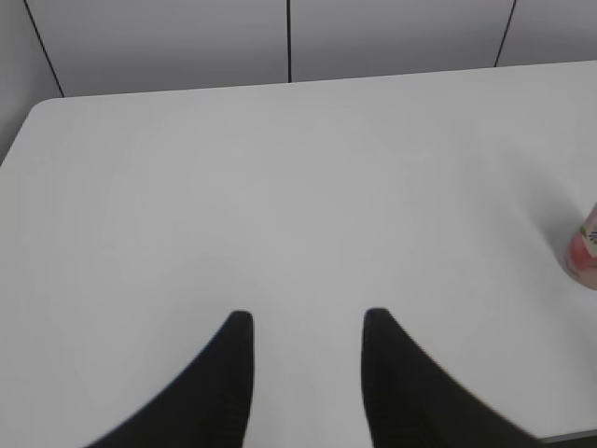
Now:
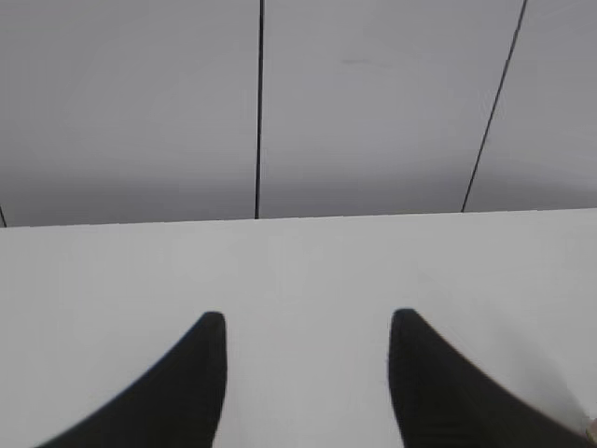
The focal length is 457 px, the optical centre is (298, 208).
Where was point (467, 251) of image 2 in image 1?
[495, 102]
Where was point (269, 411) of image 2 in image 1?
[307, 226]
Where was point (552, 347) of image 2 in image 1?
[567, 178]
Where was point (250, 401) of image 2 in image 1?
[291, 220]
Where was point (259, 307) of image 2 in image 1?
[296, 153]
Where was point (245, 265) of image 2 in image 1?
[281, 121]
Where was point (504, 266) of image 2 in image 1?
[529, 113]
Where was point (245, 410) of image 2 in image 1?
[287, 226]
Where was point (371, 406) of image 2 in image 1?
[395, 222]
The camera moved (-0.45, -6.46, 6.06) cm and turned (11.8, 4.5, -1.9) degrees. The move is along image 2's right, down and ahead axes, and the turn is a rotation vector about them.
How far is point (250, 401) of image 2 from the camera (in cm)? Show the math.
In image 1: (291, 220)
Lens distortion: small
Without the rotation = (291, 220) rotated by (-11.8, -4.5, 1.9) degrees = (252, 316)
Disparity in y = 316 − 401 = -85 px
Pixels from centre = 316 − 208 = 108 px
Depth = (focal length × move down − pixels from centre × move ahead) ÷ disparity = (457 × (-6.46) − 108 × 6.06) ÷ (-85) = (-2952.22 − 654.48) ÷ (-85) = -3606.7 ÷ (-85) = 42.4 cm
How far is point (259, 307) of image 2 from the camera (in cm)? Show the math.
In image 1: (296, 153)
Lens distortion: small
Without the rotation = (296, 153) rotated by (-11.8, -4.5, 1.9) degrees = (260, 247)
Disparity in y = 247 − 307 = -60 px
Pixels from centre = 247 − 208 = 39 px
Depth = (focal length × move down − pixels from centre × move ahead) ÷ disparity = (457 × (-6.46) − 39 × 6.06) ÷ (-60) = (-2952.22 − 236.34) ÷ (-60) = -3188.56 ÷ (-60) = 53.1 cm
